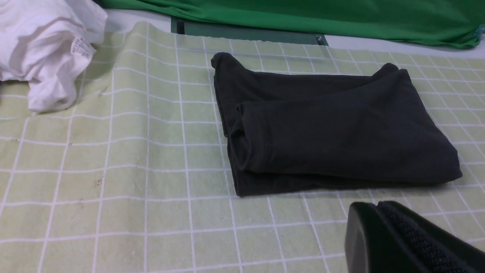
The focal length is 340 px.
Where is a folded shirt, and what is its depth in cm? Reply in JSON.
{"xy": [333, 129], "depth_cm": 43.4}
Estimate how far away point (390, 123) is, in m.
0.47
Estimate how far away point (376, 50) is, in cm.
69.6
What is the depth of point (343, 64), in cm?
63.7
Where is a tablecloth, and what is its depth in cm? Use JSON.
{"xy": [113, 171], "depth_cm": 38.6}
